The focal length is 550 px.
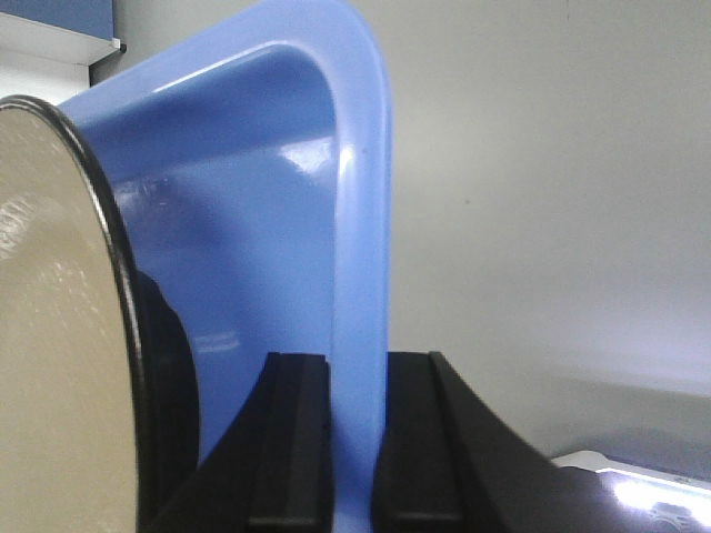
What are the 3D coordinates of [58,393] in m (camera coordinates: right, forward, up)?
(-0.100, 0.187, -0.048)

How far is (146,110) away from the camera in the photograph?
7.31 inches

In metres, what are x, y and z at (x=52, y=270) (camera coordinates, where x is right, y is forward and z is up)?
(-0.101, 0.185, -0.007)

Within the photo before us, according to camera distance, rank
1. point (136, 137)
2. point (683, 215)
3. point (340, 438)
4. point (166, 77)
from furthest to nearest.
point (683, 215)
point (136, 137)
point (166, 77)
point (340, 438)

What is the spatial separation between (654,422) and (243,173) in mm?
1035

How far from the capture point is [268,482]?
77mm

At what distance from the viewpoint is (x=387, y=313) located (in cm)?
11.5

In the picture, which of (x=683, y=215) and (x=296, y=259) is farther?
(x=683, y=215)

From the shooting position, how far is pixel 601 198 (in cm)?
101.5

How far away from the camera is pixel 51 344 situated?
0.620 ft

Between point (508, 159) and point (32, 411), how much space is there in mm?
1045

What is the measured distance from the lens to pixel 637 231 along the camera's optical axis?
0.98 m

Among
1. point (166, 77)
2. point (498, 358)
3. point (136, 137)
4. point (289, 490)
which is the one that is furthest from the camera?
point (498, 358)

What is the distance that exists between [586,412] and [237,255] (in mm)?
1019

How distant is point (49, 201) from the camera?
6.84 inches

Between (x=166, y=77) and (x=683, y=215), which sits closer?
(x=166, y=77)

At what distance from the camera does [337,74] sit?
13.0cm

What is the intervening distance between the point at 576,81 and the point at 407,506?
1.10 meters

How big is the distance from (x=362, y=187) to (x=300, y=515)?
7.1cm

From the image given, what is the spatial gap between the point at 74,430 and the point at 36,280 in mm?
53

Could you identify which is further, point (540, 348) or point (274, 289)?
point (540, 348)

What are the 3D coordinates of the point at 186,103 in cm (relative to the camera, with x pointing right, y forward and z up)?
(-5.4, 17.6, 4.7)

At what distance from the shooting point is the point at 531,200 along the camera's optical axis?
1.09 m
